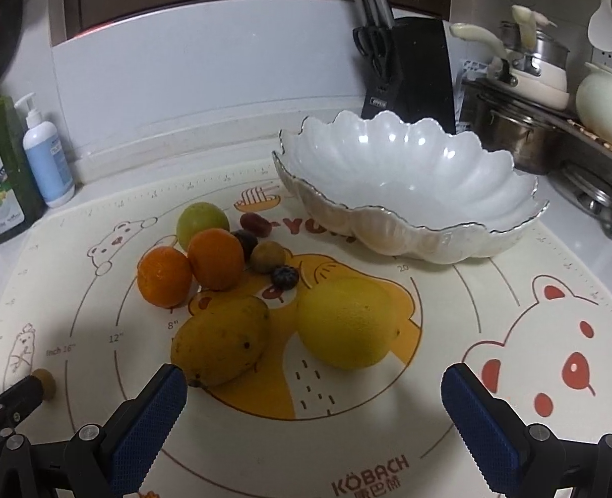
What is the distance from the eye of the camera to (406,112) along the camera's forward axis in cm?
44.2

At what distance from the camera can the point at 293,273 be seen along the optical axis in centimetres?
23.9

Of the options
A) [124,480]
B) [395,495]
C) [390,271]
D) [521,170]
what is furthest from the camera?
[521,170]

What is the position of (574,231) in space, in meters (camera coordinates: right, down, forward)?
(0.388, -0.036, 0.325)

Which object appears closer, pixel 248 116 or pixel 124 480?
pixel 124 480

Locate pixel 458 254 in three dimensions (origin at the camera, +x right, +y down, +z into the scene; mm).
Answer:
(117, 3, 218)

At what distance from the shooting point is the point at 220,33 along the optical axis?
1.253 feet

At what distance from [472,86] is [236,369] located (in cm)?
62.0

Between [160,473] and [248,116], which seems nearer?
[160,473]

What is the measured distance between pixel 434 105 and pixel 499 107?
0.13 m

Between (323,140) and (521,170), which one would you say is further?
(521,170)

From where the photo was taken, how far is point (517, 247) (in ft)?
0.94

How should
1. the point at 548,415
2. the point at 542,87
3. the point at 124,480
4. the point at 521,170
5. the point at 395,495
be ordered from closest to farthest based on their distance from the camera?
the point at 124,480 < the point at 395,495 < the point at 548,415 < the point at 542,87 < the point at 521,170

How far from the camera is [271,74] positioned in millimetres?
456

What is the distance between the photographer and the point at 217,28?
1.230ft

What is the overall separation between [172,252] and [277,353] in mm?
107

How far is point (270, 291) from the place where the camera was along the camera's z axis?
9.51 inches

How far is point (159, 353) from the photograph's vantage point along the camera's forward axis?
0.640ft

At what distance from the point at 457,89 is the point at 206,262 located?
57.2 centimetres

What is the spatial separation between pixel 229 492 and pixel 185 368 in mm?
75

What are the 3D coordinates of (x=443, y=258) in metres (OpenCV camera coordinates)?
(0.107, 0.006, 0.226)

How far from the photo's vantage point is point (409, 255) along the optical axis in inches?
9.53

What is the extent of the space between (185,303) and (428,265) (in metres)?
0.21
